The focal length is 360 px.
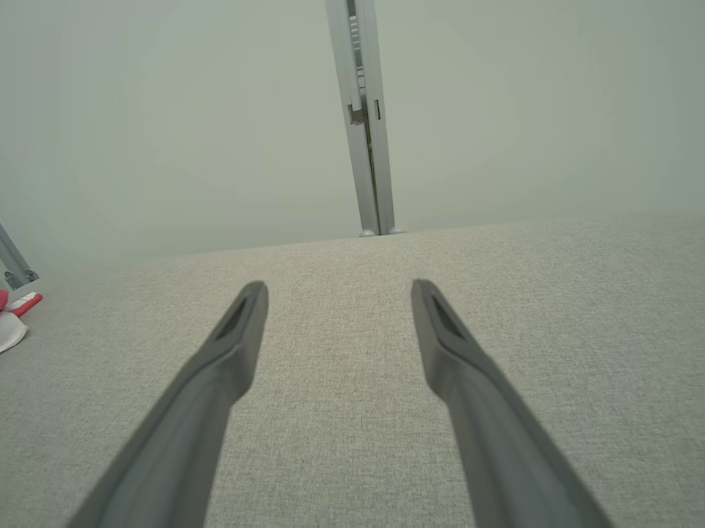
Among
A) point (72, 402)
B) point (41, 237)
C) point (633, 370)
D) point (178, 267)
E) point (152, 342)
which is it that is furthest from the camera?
point (41, 237)

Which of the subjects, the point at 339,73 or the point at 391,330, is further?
the point at 339,73

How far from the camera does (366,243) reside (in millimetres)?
487

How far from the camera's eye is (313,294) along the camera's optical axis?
379 millimetres

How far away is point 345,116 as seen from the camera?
27.02 inches

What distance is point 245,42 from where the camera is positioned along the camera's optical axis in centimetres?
63.5

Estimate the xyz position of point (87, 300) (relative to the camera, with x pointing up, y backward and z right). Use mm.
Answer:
(-49, -454, -353)

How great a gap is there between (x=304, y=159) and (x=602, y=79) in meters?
0.532

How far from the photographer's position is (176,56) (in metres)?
0.654

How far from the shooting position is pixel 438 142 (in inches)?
27.16

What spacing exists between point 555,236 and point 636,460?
27.2cm

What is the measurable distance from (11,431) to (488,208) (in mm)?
773

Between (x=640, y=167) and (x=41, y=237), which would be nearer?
(x=640, y=167)

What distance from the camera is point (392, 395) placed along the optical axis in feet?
0.851

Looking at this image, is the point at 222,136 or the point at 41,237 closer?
the point at 222,136

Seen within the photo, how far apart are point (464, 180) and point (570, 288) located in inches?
16.91

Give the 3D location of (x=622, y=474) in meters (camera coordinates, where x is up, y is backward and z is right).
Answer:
(-0.114, -0.200, 0.145)

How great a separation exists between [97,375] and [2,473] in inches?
3.79

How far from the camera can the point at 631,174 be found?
0.683 metres

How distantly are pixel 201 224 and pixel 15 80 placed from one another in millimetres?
491

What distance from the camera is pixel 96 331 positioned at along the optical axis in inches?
15.09

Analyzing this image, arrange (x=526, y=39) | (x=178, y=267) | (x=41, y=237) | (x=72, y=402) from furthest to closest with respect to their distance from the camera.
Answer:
(x=41, y=237) → (x=526, y=39) → (x=178, y=267) → (x=72, y=402)

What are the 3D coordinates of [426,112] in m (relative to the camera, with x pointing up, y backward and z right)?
(0.275, -0.666, 0.134)
